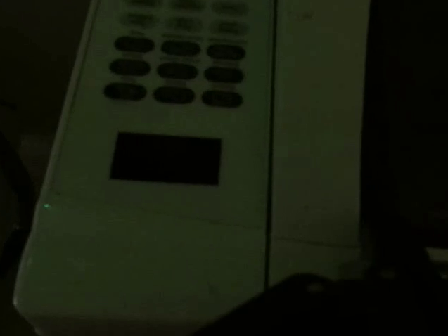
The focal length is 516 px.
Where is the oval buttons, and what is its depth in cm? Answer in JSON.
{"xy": [177, 71], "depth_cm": 20.2}
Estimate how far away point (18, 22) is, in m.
0.406
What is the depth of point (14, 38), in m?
0.420
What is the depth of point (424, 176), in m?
0.199
